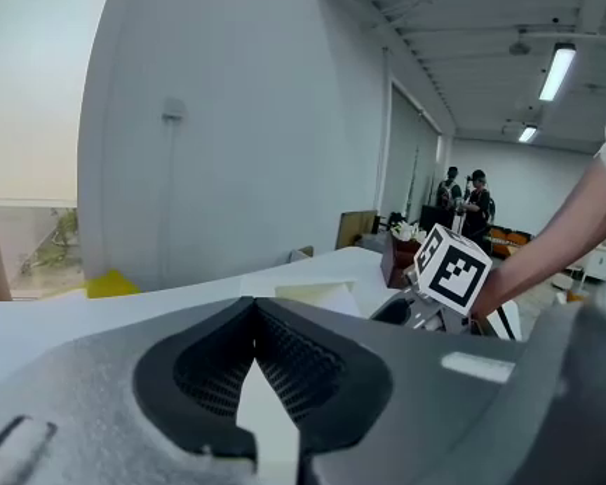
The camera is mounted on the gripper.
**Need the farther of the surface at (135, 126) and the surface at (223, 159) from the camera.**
The surface at (223, 159).

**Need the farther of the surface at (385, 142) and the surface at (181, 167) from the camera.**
The surface at (385, 142).

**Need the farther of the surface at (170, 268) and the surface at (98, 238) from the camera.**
The surface at (170, 268).

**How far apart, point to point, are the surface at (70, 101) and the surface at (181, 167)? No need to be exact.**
Approx. 73 cm.

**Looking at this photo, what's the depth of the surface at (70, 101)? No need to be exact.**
Approx. 48 cm.

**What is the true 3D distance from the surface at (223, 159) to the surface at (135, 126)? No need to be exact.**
Approx. 43 cm.

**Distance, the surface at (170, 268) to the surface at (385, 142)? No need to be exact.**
Approx. 215 cm.

